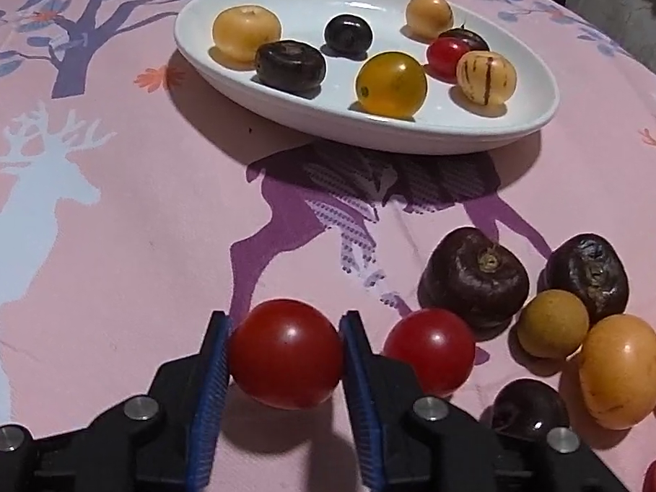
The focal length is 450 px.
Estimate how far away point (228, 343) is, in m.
0.112
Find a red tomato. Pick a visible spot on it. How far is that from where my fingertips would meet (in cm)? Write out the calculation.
Where the fingertips would meet: at (282, 332), depth ≈ 13.1 cm
Red tomato: at (287, 353), depth ≈ 10.5 cm
Ahead = object depth - fingertip depth = 10.5 - 13.1 = -2.6 cm
Right of the fingertips ≈ 0.1 cm
Down from the fingertips ≈ -0.2 cm
Straight-line distance = sqrt(ahead^2 + right^2 + down^2) = sqrt((-2.6)^2 + 0.1^2 + (-0.2)^2) = 2.6 cm
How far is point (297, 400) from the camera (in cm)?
10.6
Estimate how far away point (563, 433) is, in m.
0.064
